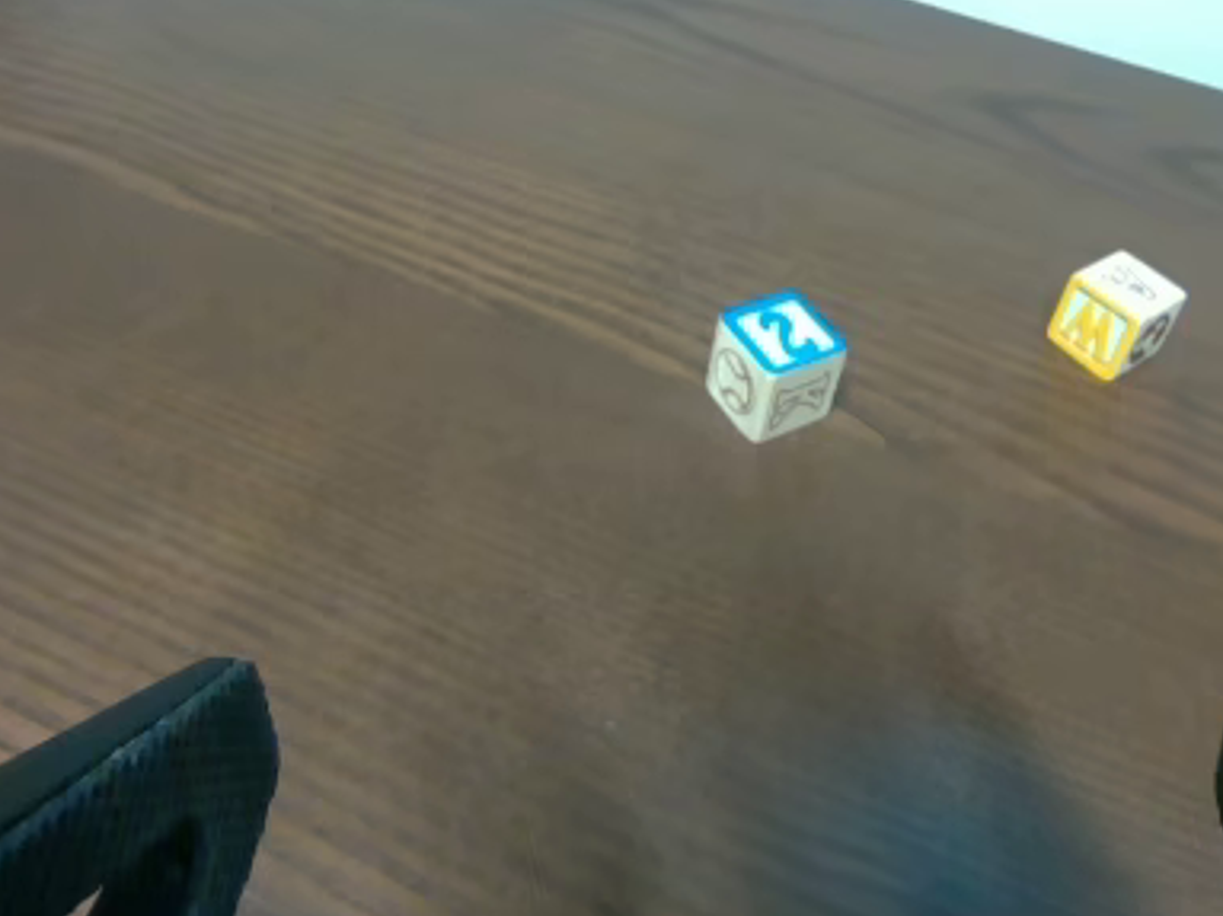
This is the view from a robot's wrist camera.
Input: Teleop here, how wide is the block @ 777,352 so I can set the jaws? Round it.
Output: I'd put it at 4 cm.
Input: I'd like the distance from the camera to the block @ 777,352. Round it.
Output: The depth is 30 cm.
